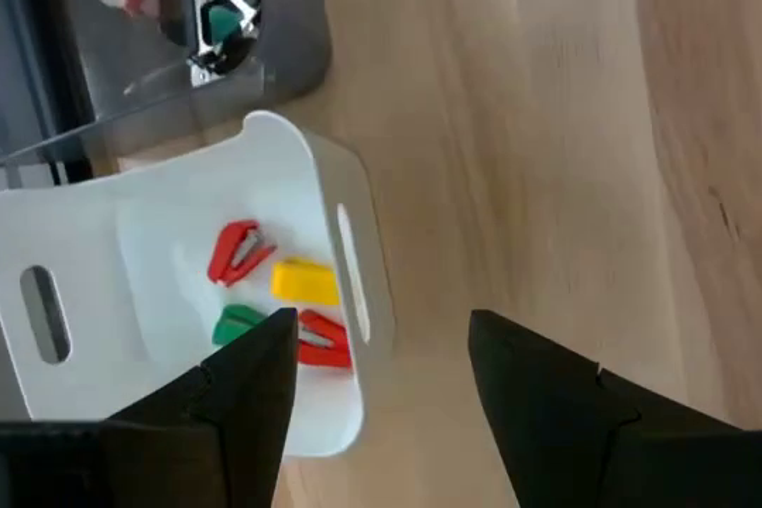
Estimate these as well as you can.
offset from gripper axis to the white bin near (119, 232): 16.0 cm to the left; 2.9 cm down
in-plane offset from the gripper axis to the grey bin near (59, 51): 19.4 cm to the left; 8.1 cm up
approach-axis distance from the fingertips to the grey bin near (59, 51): 21.5 cm
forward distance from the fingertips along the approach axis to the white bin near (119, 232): 18.5 cm
